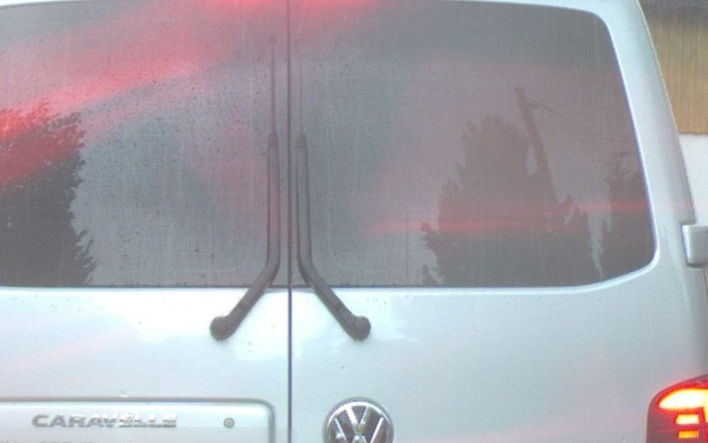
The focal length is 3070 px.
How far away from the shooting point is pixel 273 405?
5.98m

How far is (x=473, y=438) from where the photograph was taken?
19.6ft

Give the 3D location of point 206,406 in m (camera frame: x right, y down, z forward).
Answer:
(-0.29, 0.36, 5.99)

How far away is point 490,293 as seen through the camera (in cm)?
599

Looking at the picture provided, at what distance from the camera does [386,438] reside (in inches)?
234

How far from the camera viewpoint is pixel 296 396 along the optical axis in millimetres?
5971

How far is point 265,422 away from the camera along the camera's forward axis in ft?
19.5

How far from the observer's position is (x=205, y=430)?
6003mm

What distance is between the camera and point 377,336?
594cm

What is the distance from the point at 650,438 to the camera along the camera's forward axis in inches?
237
